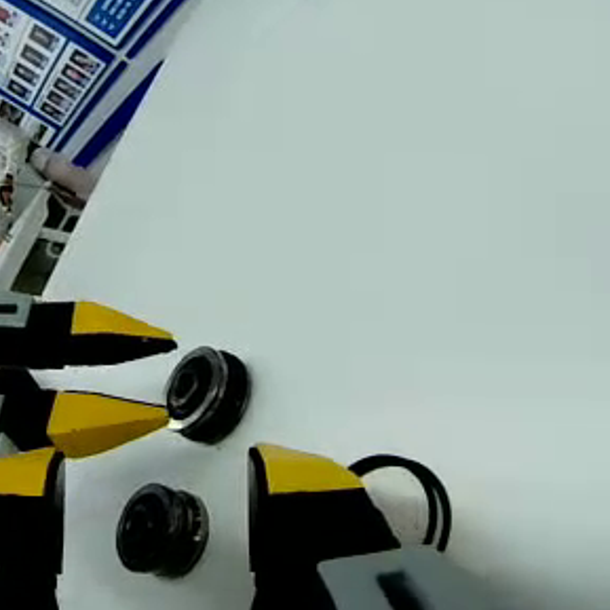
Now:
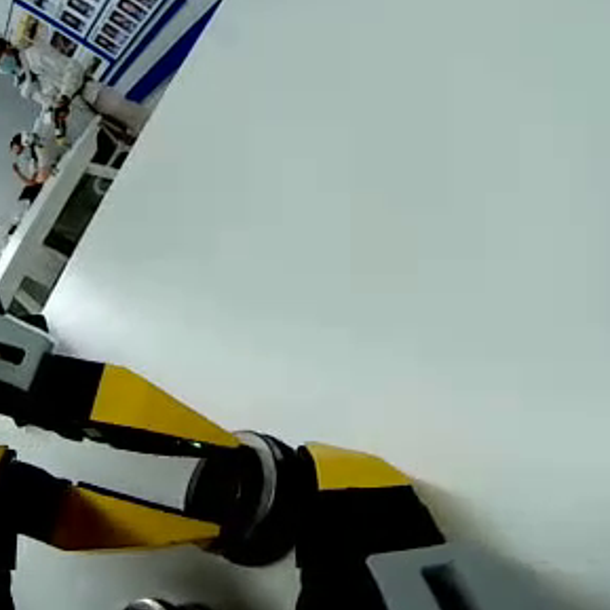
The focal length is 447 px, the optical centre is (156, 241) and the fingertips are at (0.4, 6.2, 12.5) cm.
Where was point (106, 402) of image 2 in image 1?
[81, 321]
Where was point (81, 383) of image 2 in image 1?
[61, 316]
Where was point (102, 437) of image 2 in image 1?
[80, 358]
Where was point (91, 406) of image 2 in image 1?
[71, 326]
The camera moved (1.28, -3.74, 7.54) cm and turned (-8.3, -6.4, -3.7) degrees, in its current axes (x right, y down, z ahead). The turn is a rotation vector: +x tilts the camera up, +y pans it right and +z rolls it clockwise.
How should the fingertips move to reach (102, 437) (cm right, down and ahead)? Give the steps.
Same point in image 1: (80, 358)
Lens distortion: significant, but it mostly cancels in the depth
With the camera's turn undone = (80, 358) rotated by (8.3, 6.4, 3.7) degrees = (127, 286)
Disparity in y = 286 − 437 = -151 px
Pixels from centre = 286 − 241 = 45 px
Depth = (focal length × move down − pixels from centre × move ahead) ÷ disparity = (447 × (-3.74) − 45 × 7.54) ÷ (-151) = (-1671.78 − 339.3) ÷ (-151) = -2011.08 ÷ (-151) = 13.3 cm
Right of the camera ≈ -1.7 cm
Down from the camera ≈ 6.3 cm
From the fingertips = (right, down, depth) − fingertips = (-1.7, 6.3, 13.3) − (0.4, 6.2, 12.5) = (-2.1, 0.1, 0.8) cm
Between the fingers? maybe
